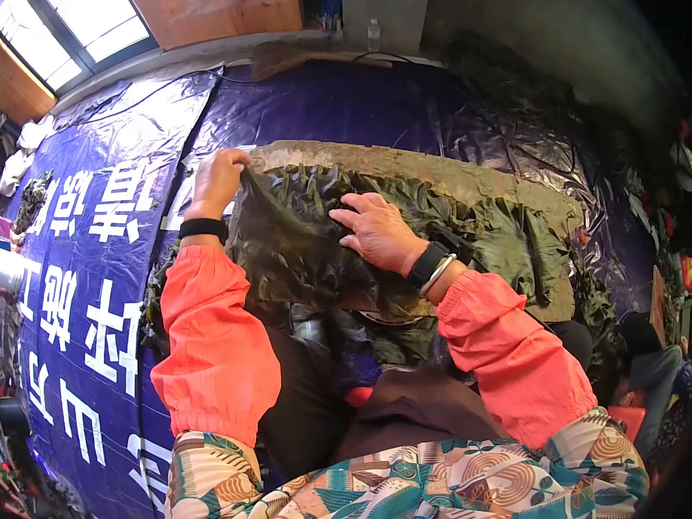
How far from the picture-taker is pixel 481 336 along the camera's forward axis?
26.5 cm

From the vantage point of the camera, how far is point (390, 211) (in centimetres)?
37.7

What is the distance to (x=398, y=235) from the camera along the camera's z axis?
341 mm

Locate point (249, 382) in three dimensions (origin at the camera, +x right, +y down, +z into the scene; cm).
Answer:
(-9.8, 12.8, 24.1)

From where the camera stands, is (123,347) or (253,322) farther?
(123,347)

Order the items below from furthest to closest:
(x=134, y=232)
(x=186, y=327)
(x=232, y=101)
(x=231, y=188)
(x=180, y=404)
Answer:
(x=232, y=101) → (x=134, y=232) → (x=231, y=188) → (x=186, y=327) → (x=180, y=404)

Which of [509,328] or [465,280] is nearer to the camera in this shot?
[509,328]

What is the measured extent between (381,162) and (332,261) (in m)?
0.20

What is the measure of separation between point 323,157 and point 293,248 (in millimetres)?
180

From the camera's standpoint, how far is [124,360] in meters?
0.70

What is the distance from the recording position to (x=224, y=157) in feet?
1.09

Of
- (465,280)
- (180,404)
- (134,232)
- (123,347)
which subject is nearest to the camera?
(180,404)

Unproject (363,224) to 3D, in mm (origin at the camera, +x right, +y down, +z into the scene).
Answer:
(25, -48, 365)

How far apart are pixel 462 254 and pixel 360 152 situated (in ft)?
0.86

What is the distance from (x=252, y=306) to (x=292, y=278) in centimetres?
37.6

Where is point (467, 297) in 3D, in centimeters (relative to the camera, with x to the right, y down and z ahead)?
(13.9, 4.3, 27.8)

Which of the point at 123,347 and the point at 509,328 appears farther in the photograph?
the point at 123,347

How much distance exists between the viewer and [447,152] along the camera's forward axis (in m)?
0.93

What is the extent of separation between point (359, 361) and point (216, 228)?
0.57m

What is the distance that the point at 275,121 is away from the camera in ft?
3.27

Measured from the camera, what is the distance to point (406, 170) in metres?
0.46

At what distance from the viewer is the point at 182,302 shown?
25.3cm

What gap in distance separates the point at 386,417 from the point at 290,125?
3.485 ft
